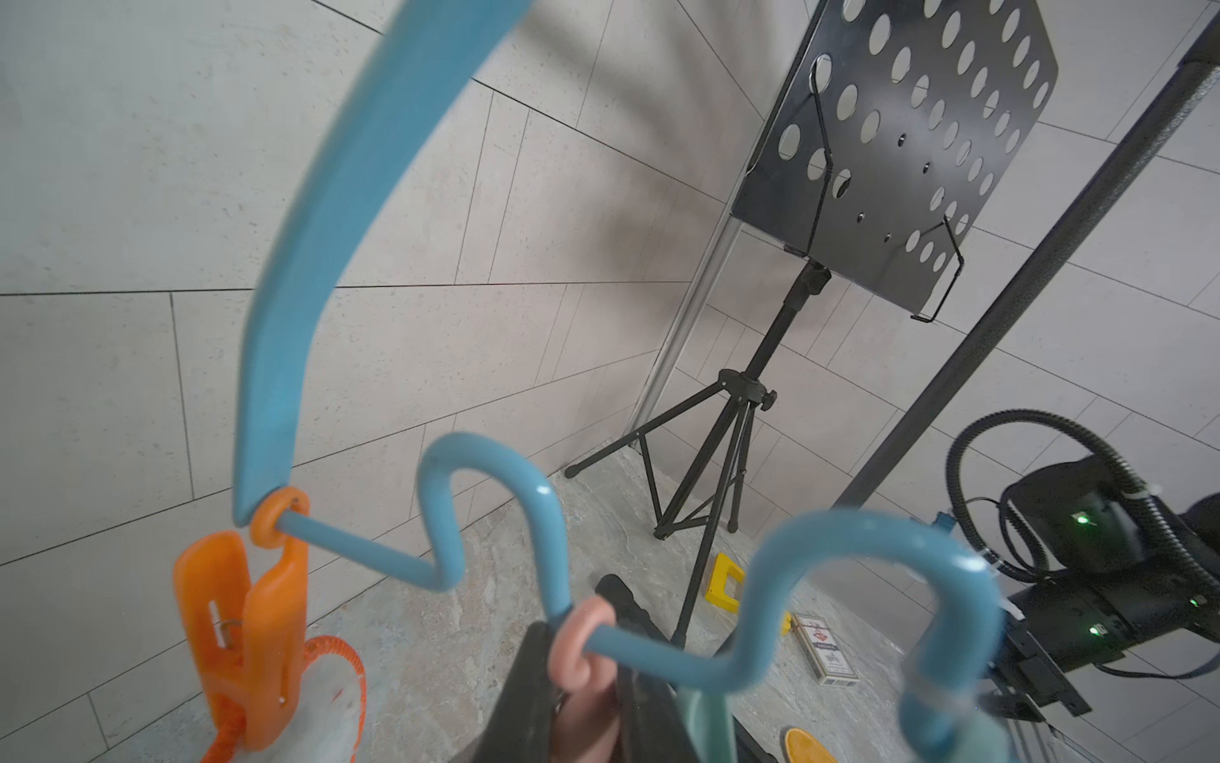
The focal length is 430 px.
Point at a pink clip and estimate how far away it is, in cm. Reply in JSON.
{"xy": [582, 729], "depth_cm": 6.3}
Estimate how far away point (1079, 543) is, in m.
0.33
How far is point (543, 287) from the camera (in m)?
0.43
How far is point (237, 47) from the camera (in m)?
0.18
